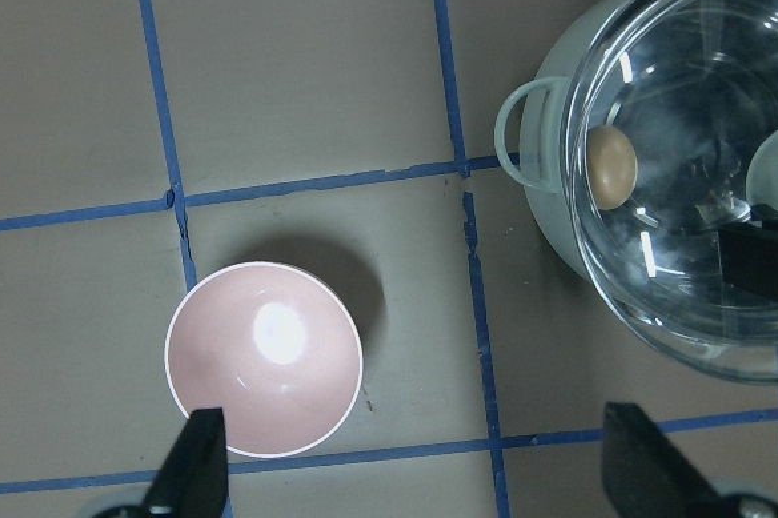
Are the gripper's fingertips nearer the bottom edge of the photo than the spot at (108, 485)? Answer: Nope.
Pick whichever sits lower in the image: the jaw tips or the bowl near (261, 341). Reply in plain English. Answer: In the image, the jaw tips appear lower than the bowl near (261, 341).
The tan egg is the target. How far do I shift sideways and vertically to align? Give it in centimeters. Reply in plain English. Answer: 15.6 centimeters right and 5.7 centimeters up, then it's aligned.
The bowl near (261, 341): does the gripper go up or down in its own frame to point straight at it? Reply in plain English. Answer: In gripper coordinates, pointing straight at the bowl near (261, 341) requires the gripper to move down.
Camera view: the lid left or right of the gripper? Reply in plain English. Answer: Right, that's it.
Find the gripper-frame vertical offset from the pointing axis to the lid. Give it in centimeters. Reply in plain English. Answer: Should be 11.6 centimeters up.
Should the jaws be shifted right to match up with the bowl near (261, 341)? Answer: Nope
